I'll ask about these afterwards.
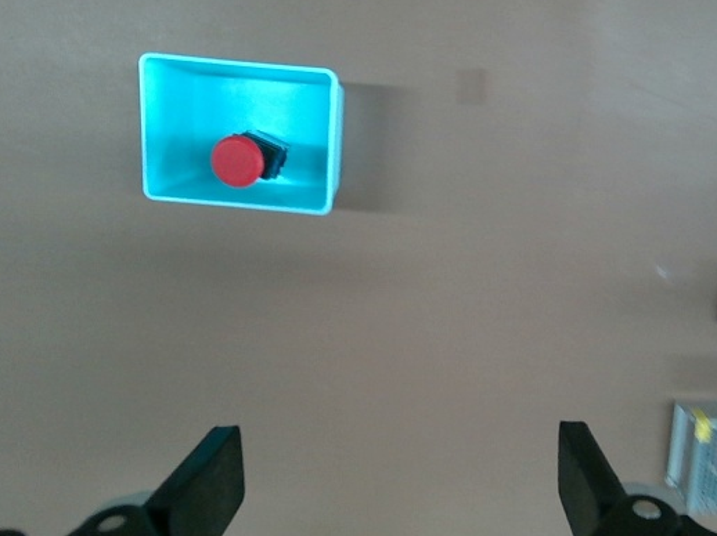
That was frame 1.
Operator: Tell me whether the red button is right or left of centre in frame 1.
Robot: left
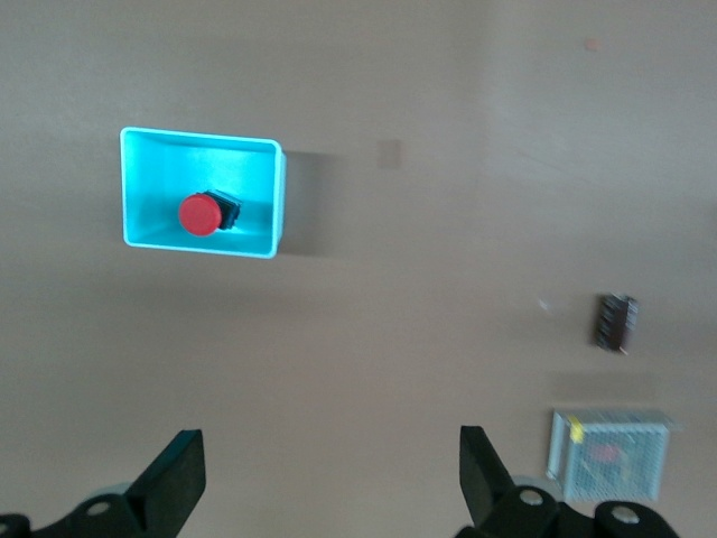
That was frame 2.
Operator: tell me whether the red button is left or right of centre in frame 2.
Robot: left
